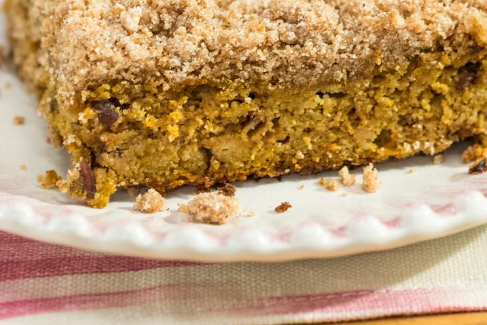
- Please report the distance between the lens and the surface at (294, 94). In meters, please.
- 0.339 m.
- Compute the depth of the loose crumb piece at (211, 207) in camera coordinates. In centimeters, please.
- 32.6 cm.
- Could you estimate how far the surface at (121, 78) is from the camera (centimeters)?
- 32.8 cm.
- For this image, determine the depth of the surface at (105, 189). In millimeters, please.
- 333 mm.
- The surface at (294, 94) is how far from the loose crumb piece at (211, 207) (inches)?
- 1.0 in.
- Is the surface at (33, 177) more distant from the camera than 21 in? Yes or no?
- No.
